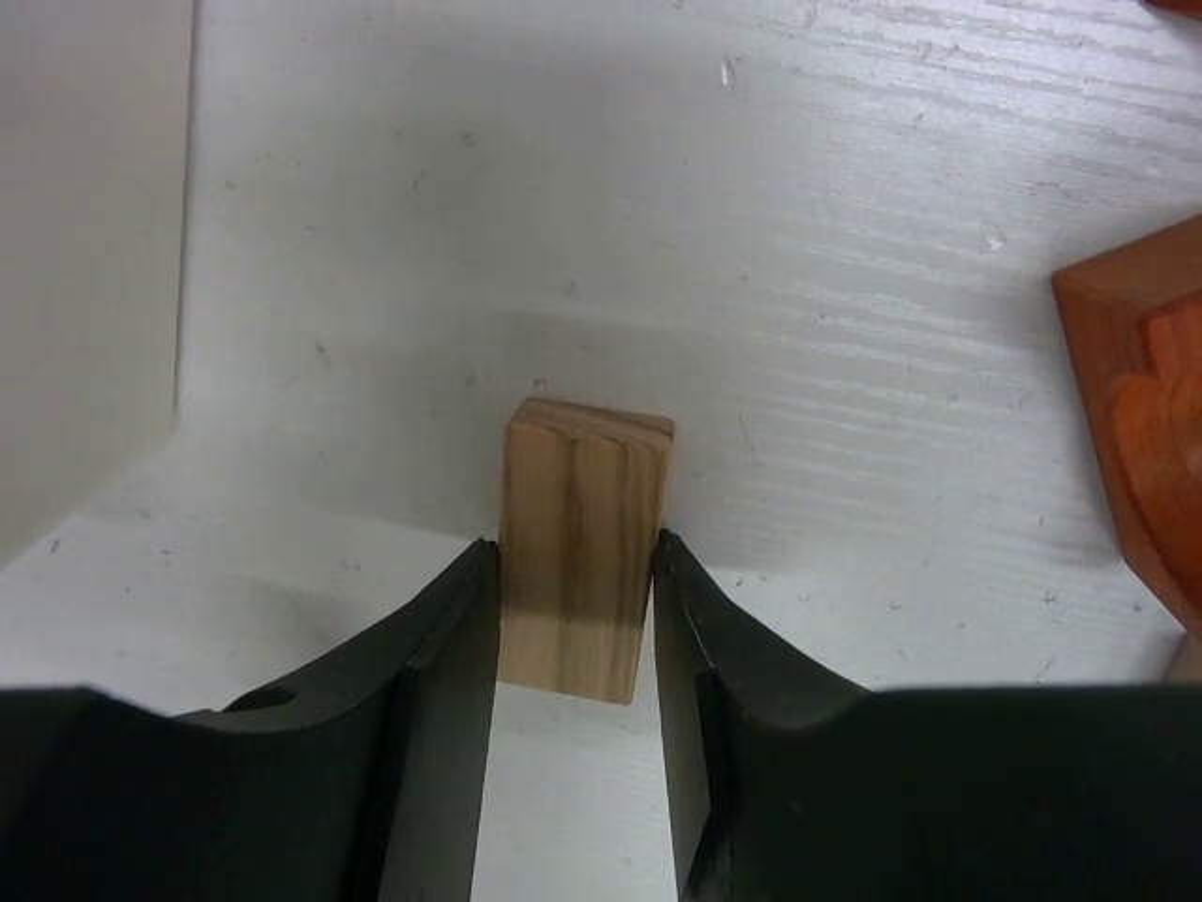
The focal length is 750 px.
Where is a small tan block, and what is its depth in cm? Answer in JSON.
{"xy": [586, 468], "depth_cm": 13.0}
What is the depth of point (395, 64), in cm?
12.2
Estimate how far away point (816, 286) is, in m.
0.127
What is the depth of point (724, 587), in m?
0.155
